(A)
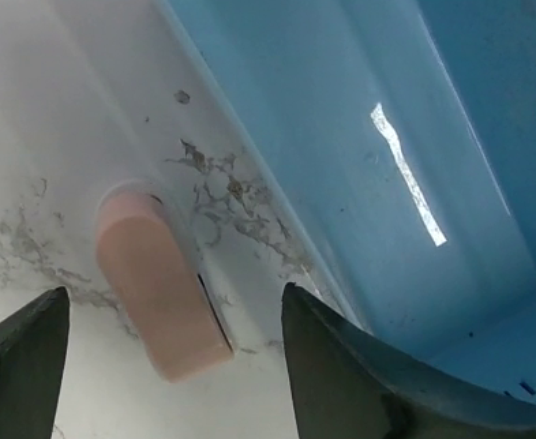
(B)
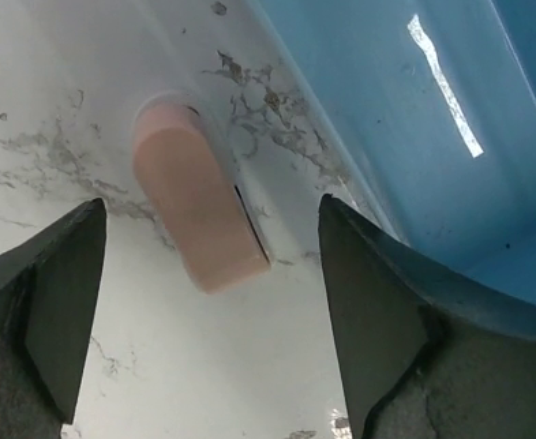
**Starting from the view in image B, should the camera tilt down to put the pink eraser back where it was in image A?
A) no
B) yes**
A)

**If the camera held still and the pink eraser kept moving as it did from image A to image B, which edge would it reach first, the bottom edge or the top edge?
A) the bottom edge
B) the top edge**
B)

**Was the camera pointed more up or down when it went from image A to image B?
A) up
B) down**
B)

